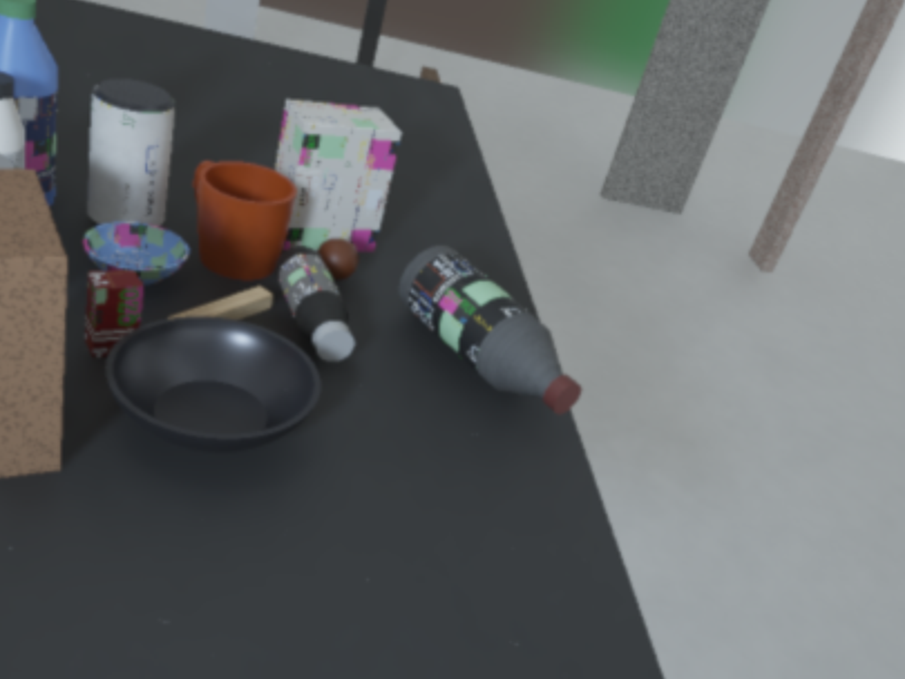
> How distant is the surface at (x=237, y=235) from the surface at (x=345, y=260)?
Approximately 4 inches.
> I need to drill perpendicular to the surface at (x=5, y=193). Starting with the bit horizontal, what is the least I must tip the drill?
Approximately 90 deg.
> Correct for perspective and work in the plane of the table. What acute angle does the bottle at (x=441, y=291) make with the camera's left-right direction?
Approximately 52 deg.
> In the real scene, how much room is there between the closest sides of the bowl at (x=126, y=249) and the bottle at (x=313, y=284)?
Approximately 3 inches.
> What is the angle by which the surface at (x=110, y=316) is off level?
Approximately 90 deg.
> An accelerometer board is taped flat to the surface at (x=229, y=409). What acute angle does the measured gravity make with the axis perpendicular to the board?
Approximately 0 deg.
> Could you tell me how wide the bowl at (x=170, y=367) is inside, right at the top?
Approximately 5 inches.
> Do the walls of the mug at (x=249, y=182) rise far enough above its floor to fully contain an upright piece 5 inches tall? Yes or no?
No.
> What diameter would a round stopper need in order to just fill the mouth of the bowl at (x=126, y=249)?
Approximately 3 inches.
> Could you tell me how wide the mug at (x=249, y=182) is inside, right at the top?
Approximately 3 inches.
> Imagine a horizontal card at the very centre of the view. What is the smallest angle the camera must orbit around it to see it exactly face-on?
Approximately 59 deg.
